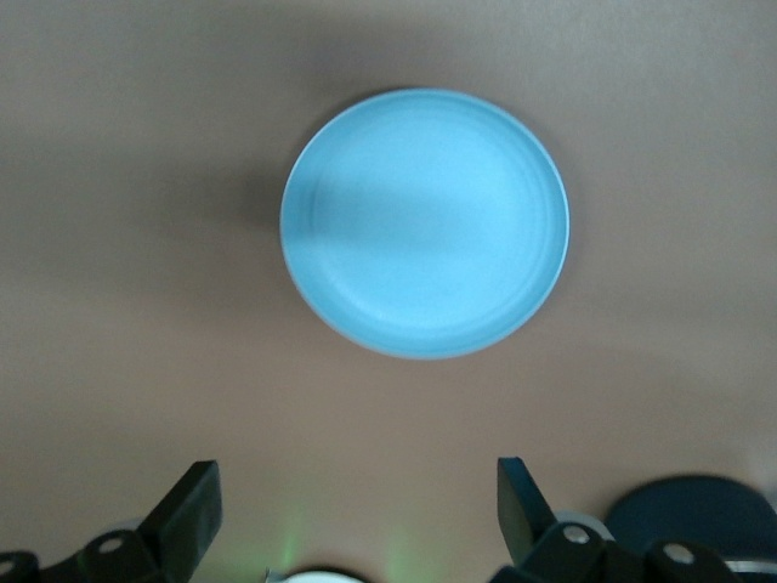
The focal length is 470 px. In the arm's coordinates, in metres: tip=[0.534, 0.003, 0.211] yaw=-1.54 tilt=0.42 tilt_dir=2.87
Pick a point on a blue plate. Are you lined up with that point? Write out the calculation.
Blue plate: pixel (425, 213)
Where the gripper would land: (411, 233)
Error right in the image ~ 0.009 m
Error up in the image ~ 0.015 m
Image right, in the arm's axes = (cos(yaw), sin(yaw)) = (cos(-1.54), sin(-1.54)) = (0.031, -1.000)
Image up, in the arm's axes = (-sin(yaw), cos(yaw)) = (1.000, 0.031)
Move = error right * image right + error up * image up = 0.009 * (0.031, -1.000) + 0.015 * (1.000, 0.031) = (0.015, -0.009) m
Target = tip + move = (0.534, 0.003) + (0.015, -0.009) = (0.549, -0.006) m
Distance to move = sqrt(0.015**2 + (-0.009)**2) = 0.017 m
Lined up (within 0.02 m)? 0.017 < 0.02, so yes
